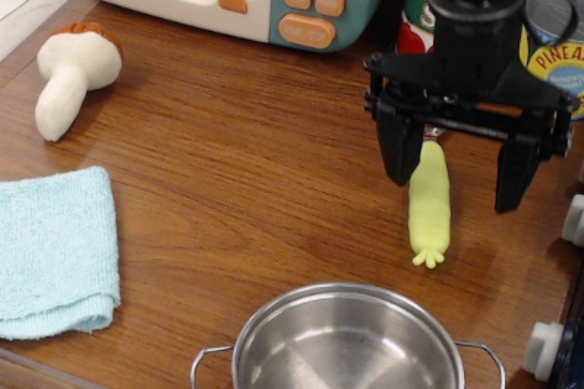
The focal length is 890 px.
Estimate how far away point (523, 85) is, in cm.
41.1
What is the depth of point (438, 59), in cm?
40.5
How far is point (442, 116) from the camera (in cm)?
43.3
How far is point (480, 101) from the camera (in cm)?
40.9
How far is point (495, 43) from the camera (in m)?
0.387
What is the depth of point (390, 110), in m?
0.435
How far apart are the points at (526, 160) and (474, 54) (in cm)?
5.7
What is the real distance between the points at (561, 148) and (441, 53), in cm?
7.1
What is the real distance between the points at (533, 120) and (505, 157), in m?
0.021
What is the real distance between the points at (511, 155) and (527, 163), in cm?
0.8
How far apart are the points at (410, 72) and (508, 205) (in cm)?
8.2
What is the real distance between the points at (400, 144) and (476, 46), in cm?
7.1
